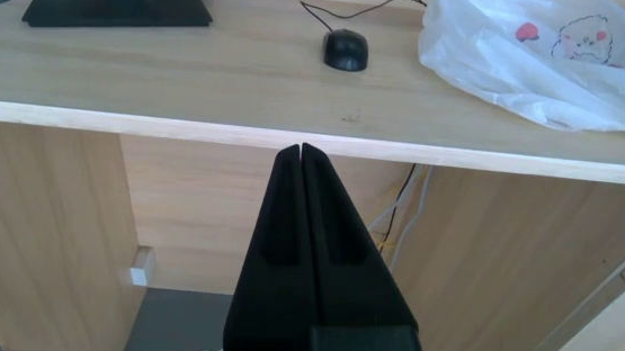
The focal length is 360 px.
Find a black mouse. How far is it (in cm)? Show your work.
Location: (344, 44)
Edges: (324, 50), (367, 50)
Size in the image = 367 - 324 = 43 px
Physical size ≈ 5.0 cm
Depth = focal length * physical size / size in the image = 360 * 5.0 / 43 = 41.9 cm
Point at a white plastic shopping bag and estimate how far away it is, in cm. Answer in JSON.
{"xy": [526, 73], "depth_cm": 34.7}
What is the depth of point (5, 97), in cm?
30.9
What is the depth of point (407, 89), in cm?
39.3
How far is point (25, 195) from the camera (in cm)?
55.7
